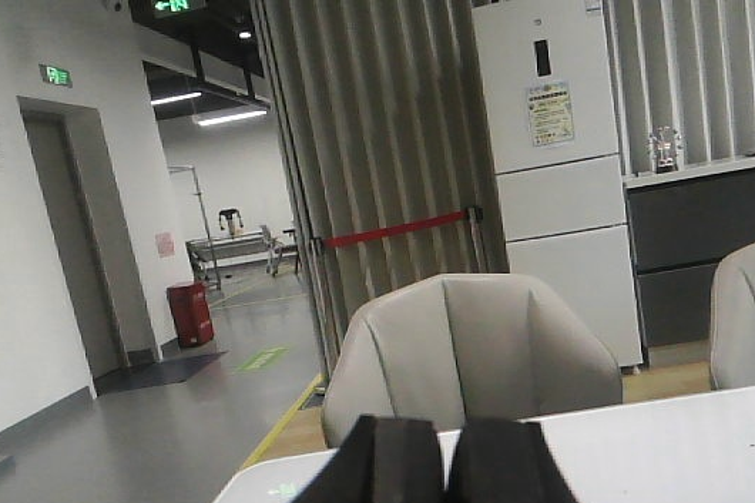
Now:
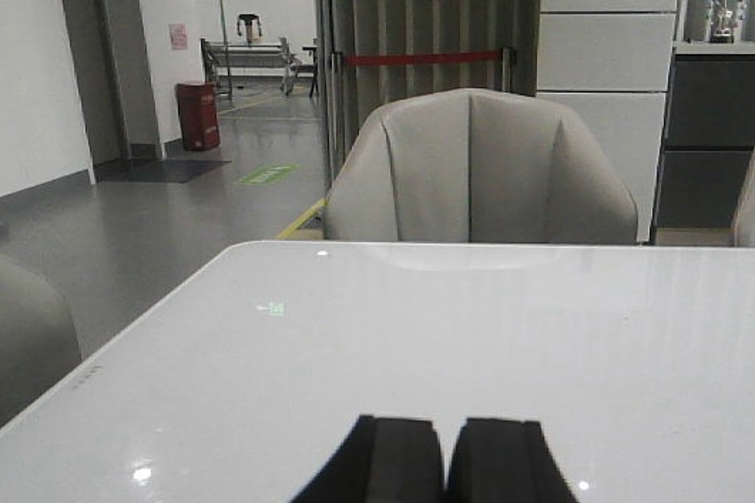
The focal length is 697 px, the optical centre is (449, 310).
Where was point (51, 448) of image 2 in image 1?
out of view
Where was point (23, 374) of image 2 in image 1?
out of view
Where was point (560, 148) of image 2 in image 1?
[534, 316]
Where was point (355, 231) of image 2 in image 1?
hidden
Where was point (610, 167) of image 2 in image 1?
[584, 327]
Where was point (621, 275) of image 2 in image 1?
[614, 442]
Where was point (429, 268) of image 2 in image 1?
hidden
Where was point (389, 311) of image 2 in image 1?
out of view
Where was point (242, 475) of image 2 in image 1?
out of view
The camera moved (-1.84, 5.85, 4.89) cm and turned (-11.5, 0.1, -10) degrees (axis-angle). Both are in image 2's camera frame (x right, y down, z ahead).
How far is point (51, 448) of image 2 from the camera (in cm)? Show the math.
Same point in image 1: out of view, so can't triangulate
Depth ≈ 47.2 cm
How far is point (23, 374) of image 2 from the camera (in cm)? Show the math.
Same point in image 1: out of view, so can't triangulate
Depth ≈ 70.3 cm
